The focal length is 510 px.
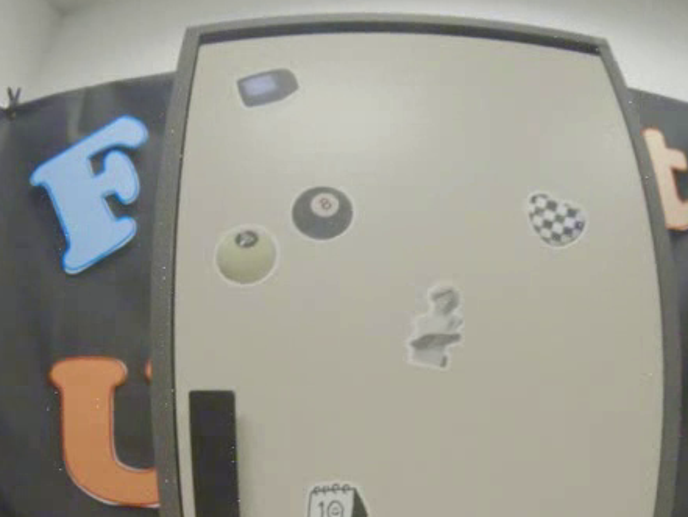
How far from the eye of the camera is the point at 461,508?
30.4cm

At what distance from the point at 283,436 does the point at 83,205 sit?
37.69 inches

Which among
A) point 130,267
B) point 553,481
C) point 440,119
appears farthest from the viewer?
point 130,267

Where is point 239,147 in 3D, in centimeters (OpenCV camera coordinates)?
(-7.8, -10.2, 38.7)

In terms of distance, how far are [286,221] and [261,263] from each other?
3.9 centimetres

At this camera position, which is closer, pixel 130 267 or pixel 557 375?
pixel 557 375

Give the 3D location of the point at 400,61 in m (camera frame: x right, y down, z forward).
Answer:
(0.047, -0.198, 0.410)

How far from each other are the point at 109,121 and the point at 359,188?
3.262ft

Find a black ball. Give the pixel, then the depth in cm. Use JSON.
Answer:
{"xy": [322, 213], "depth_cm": 36.8}

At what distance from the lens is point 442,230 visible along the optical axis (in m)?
0.363

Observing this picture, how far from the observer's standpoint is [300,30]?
1.393 ft

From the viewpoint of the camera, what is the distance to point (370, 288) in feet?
1.151

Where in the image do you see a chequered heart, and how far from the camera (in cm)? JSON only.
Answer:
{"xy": [556, 219], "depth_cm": 36.5}

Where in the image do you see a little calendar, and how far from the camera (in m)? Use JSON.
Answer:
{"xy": [334, 508], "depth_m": 0.306}

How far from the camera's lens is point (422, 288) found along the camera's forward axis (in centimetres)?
35.0

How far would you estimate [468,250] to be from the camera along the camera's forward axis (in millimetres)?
358

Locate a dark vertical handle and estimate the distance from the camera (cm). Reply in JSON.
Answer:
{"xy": [214, 484], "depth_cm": 30.6}

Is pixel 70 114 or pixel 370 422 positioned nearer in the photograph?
pixel 370 422

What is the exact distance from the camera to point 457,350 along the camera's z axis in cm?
33.7

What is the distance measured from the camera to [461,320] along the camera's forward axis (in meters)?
0.343

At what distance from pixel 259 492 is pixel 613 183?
0.385m

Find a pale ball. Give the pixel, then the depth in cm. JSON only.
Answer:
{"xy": [245, 255], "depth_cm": 36.0}
